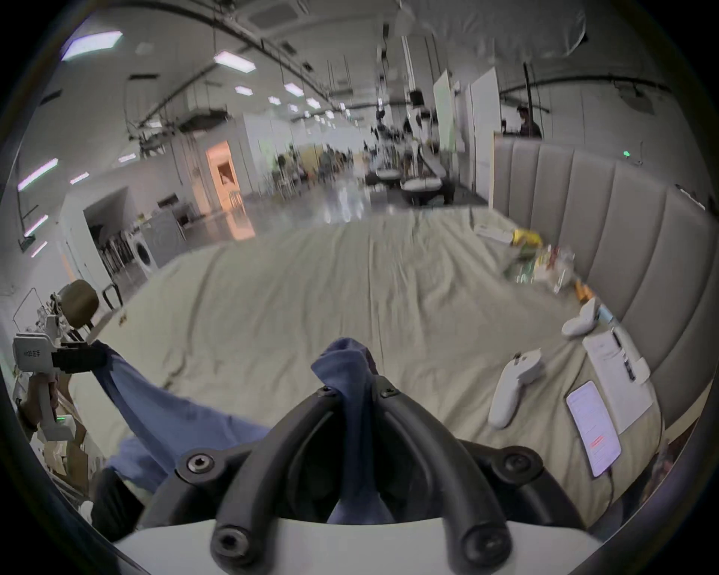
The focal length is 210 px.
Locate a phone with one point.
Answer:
[594, 427]

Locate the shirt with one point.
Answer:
[345,373]

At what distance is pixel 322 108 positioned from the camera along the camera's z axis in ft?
17.172

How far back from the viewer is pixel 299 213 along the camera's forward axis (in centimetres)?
347.6

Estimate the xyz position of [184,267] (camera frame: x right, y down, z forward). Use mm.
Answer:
(-936, -108, 877)

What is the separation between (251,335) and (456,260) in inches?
21.64

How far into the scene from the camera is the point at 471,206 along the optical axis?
2409mm

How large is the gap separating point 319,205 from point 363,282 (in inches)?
138.62

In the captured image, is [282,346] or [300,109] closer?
[282,346]

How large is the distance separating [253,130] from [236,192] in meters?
2.214

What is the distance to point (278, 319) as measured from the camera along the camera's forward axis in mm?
458

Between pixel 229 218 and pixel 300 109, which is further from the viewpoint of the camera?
pixel 300 109

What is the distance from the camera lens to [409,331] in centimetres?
38.3

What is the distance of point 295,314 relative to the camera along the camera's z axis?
46.6 centimetres

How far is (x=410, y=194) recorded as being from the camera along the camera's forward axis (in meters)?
2.533

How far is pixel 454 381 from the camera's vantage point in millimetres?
285

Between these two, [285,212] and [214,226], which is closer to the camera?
[285,212]

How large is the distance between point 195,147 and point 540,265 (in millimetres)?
9182

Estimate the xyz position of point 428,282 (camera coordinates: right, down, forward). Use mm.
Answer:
(163, -13, 490)
